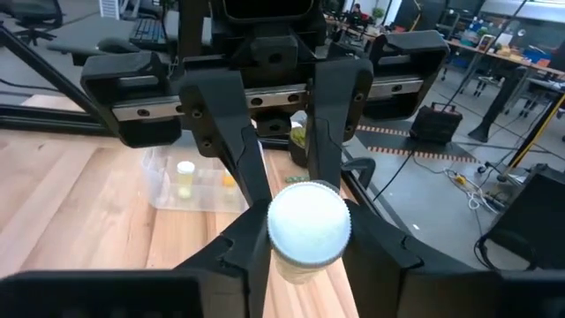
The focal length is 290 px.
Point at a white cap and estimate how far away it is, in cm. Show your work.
Location: (308, 223)
Edges: (308, 182), (308, 268)
Apparent span = 268 - 182 = 86 px
Actual span ≈ 2.7 cm
Depth = focal length · actual span / apparent span = 290 · 2.7 / 86 = 9.1 cm
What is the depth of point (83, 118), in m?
0.62
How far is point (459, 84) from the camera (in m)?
5.34
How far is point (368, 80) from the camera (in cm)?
15.3
